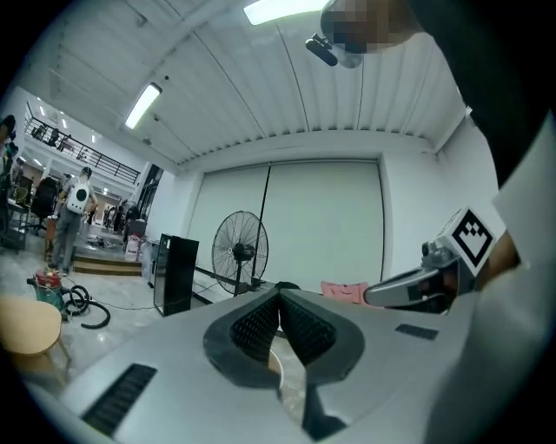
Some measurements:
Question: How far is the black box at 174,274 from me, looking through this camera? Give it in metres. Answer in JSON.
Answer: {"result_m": 1.294}

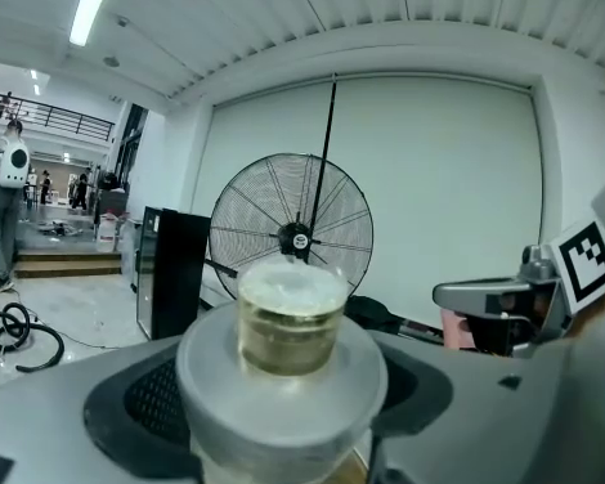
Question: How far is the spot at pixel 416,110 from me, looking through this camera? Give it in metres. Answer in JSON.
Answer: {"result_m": 1.301}

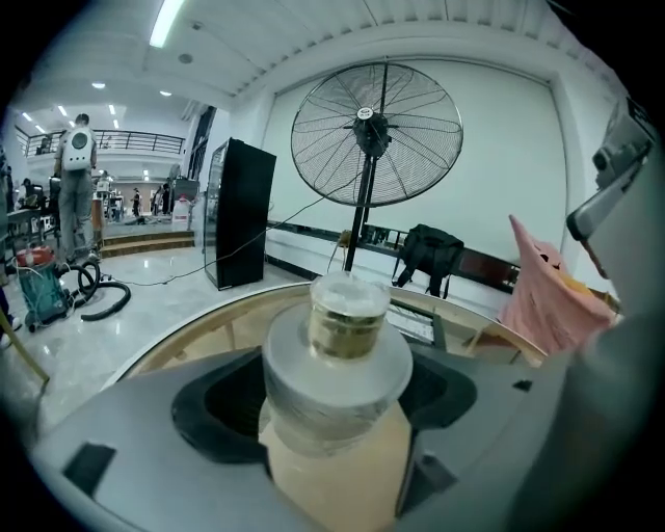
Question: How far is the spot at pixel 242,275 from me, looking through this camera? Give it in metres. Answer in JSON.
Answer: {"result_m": 1.164}

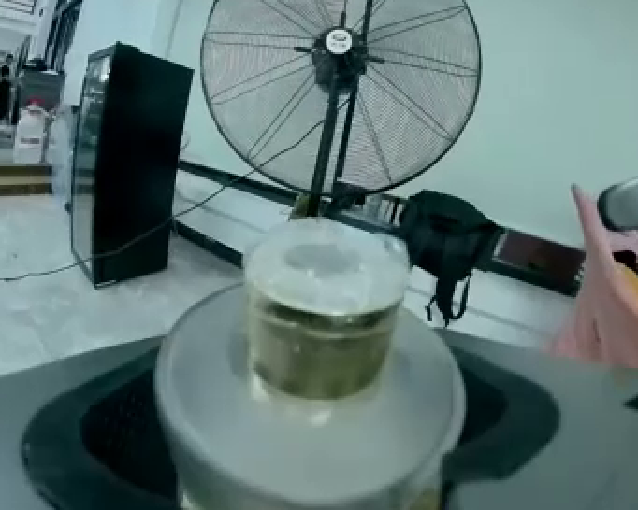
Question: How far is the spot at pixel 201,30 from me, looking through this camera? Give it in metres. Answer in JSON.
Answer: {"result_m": 1.655}

